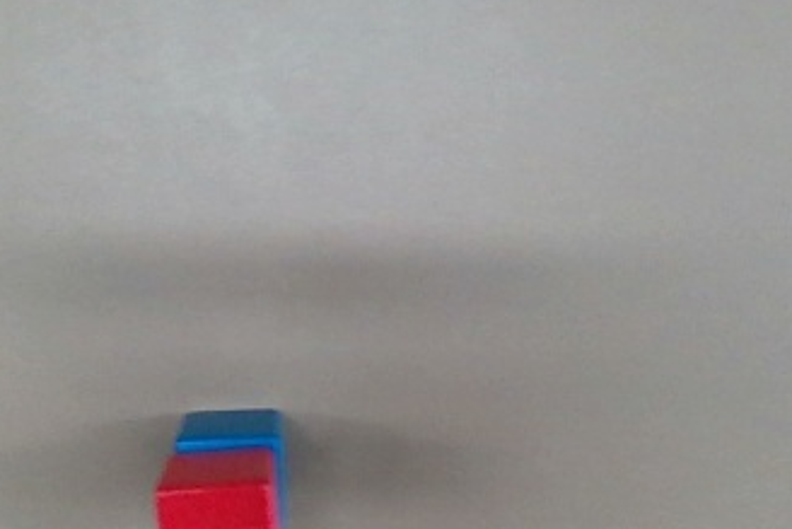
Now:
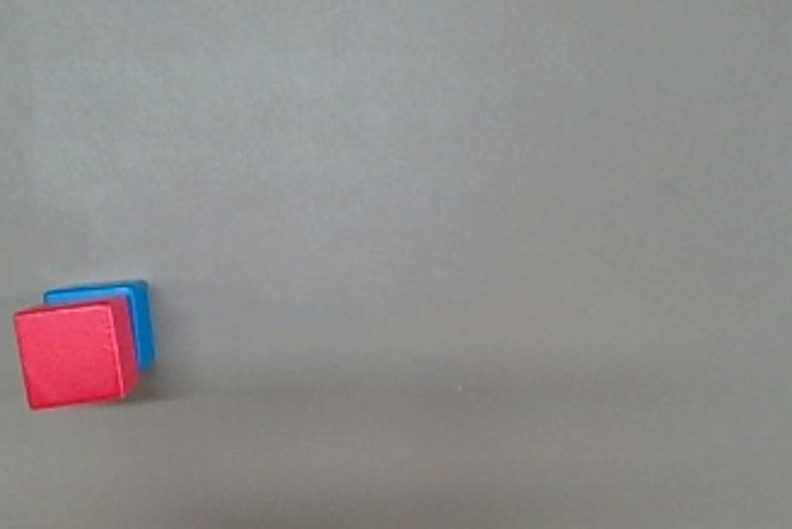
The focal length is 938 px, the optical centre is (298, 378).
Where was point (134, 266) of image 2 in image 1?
[268, 395]
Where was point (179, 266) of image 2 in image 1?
[321, 396]
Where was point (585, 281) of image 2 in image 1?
[775, 432]
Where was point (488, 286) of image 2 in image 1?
[667, 433]
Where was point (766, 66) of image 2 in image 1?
out of view
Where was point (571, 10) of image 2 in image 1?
out of view
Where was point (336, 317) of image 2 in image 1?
[494, 460]
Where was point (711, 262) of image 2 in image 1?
out of view
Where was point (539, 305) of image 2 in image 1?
[721, 456]
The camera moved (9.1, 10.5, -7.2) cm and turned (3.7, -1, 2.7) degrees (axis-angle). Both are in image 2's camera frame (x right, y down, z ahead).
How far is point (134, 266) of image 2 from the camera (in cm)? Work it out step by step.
In image 1: (268, 395)
Lens distortion: small
With the camera's turn undone = (268, 395) rotated by (-3.7, 1, -2.7) degrees = (287, 457)
Disparity in y = 457 - 266 = 191 px
Pixels from centre = 457 - 378 = 79 px
Depth = (focal length * move down - pixels from centre * move ahead) / disparity = (938 * 10.5 - 79 * (-7.2)) / 191 = (9849 - (-568.8)) / 191 = 10417.8 / 191 = 54.5 cm
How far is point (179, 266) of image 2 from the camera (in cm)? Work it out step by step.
In image 1: (321, 396)
Lens distortion: small
With the camera's turn undone = (321, 396) rotated by (-3.7, 1, -2.7) degrees = (340, 455)
Disparity in y = 455 - 266 = 189 px
Pixels from centre = 455 - 378 = 77 px
Depth = (focal length * move down - pixels from centre * move ahead) / disparity = (938 * 10.5 - 77 * (-7.2)) / 189 = (9849 - (-554.4)) / 189 = 10403.4 / 189 = 55.0 cm
